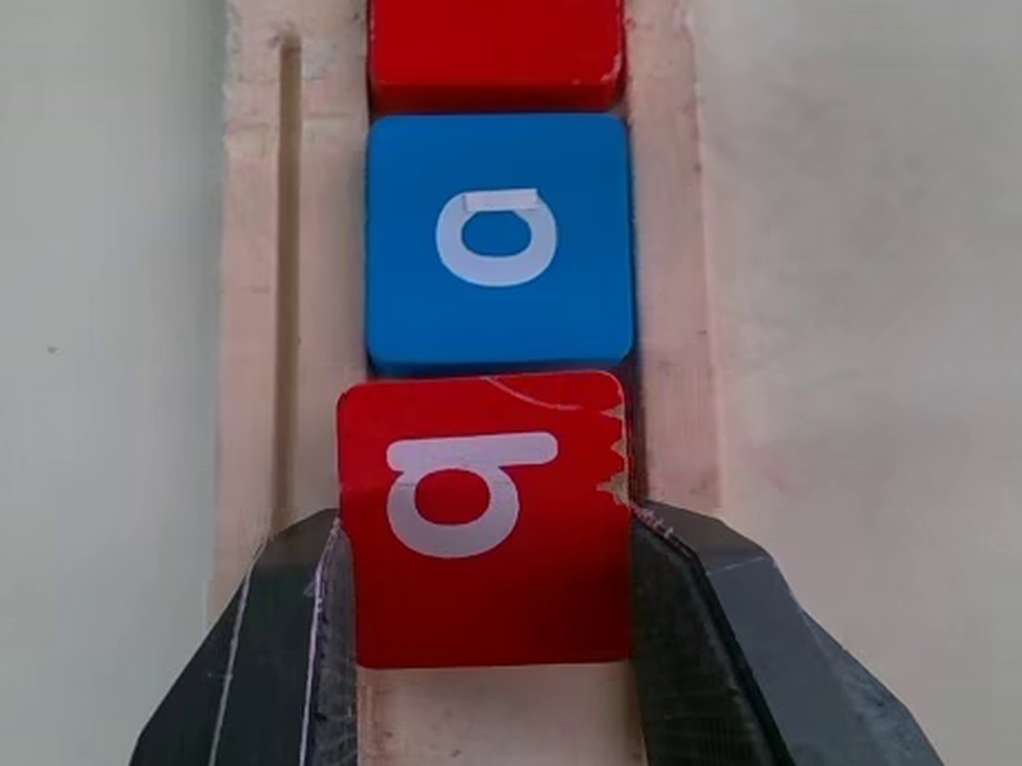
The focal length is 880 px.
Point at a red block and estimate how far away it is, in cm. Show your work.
Pixel: (483, 482)
Edge pixels: (478, 378), (490, 664)
Size in pixels = √((490 − 478)² + (664 − 378)²) = 286 px
Physical size ≈ 3.1 cm
Depth = focal length × physical size ÷ size in pixels = 880 × 3.1 ÷ 286 = 9.5 cm
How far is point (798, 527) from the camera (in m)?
0.10
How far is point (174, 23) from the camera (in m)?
0.12
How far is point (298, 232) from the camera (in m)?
0.11
